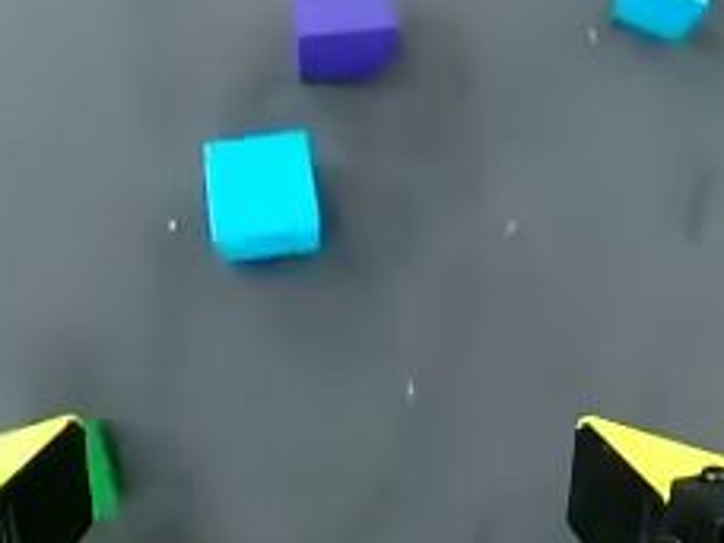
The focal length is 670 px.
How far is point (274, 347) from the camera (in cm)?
20.4
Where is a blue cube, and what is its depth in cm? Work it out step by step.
Pixel: (261, 195)
Edges: (208, 203), (318, 190)
Size in pixels = sqrt((318 - 208)^2 + (203 - 190)^2) = 111 px
True size ≈ 3.1 cm
Depth = focal length * true size / size in pixels = 670 * 3.1 / 111 = 18.7 cm
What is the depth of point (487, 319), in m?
0.21
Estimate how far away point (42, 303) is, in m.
0.20
